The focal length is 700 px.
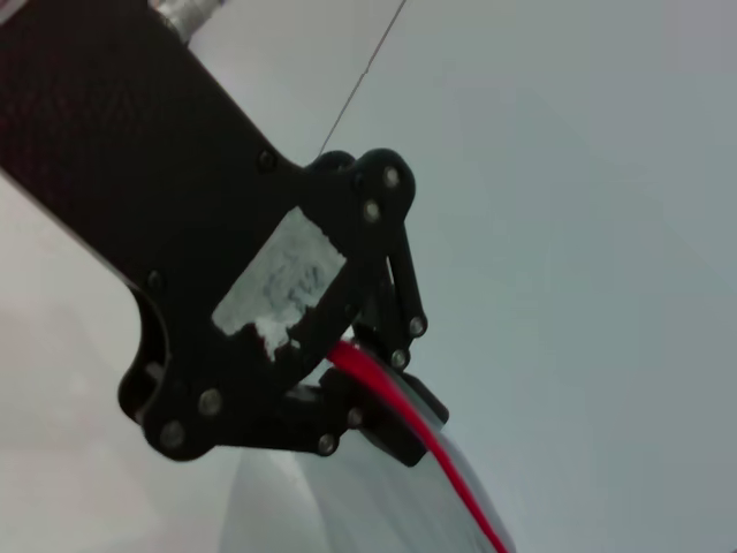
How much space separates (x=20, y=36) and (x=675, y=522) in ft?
1.148

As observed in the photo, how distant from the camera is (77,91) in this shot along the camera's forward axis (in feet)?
0.356

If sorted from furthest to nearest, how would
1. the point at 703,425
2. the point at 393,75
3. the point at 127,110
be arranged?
the point at 393,75, the point at 703,425, the point at 127,110

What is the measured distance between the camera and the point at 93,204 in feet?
0.371

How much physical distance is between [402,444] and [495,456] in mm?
283

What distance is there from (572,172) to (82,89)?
323mm

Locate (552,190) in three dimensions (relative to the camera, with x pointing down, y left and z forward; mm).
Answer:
(-50, -100, 399)

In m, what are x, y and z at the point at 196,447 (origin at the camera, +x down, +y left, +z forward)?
(0.031, 0.033, 0.130)

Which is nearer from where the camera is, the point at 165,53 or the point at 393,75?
the point at 165,53

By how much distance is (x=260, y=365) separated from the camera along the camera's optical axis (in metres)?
0.133

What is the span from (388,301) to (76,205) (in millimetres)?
66

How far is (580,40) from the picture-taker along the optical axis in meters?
0.390

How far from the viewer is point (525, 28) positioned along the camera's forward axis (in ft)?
1.366

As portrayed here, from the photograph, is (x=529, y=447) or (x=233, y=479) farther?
(x=529, y=447)

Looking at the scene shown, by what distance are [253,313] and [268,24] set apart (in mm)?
531

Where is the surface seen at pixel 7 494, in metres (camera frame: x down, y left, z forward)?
(0.084, 0.143, 0.272)

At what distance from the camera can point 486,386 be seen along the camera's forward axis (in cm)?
43.0

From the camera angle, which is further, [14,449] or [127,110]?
[14,449]

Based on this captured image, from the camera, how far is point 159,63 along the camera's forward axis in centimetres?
11.3

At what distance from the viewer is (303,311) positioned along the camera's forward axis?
0.136 meters

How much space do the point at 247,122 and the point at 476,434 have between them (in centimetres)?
34.6

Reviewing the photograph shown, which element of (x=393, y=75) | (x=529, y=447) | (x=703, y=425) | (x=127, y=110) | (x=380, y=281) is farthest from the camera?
(x=393, y=75)

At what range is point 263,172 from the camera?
12.6cm
